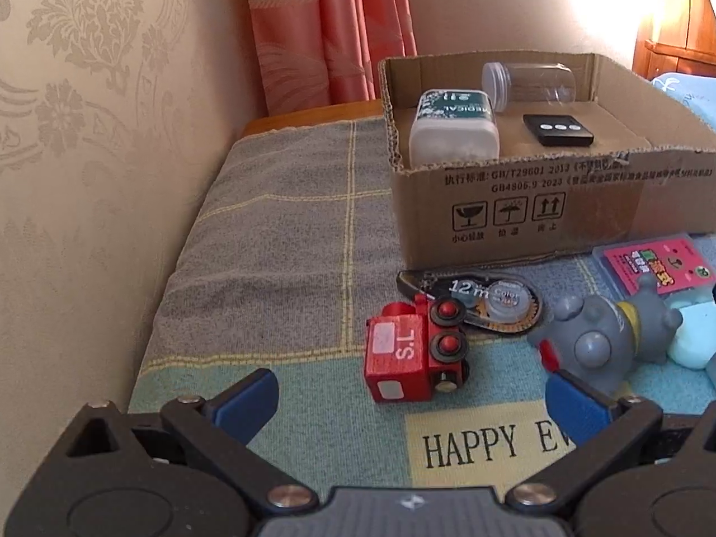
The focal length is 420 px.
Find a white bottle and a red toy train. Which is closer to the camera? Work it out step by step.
White bottle: pixel (452, 127), depth ≈ 27.6 cm
Red toy train: pixel (415, 357), depth ≈ 19.2 cm
Comparison: 19.2 < 27.6
Closer to the camera: red toy train
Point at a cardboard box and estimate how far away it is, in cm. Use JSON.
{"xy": [657, 172], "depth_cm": 22.3}
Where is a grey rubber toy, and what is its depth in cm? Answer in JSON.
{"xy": [595, 337], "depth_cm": 17.8}
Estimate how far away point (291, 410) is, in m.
0.20
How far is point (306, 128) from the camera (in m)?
0.42
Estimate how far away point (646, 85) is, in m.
0.32
